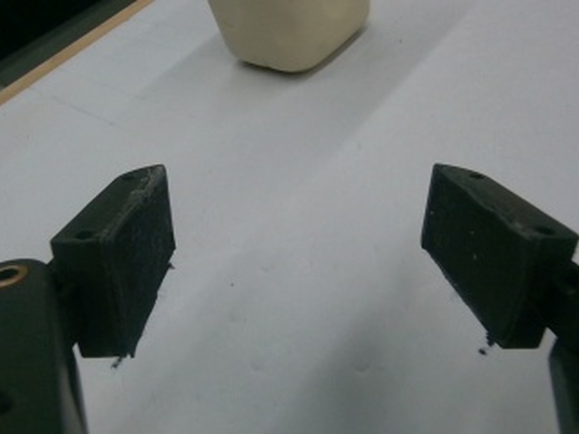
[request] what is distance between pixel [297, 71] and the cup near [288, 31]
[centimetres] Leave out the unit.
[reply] 3.3
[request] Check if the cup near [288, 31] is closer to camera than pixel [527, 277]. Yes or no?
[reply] no
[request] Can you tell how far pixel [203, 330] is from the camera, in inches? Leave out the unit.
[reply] 5.9
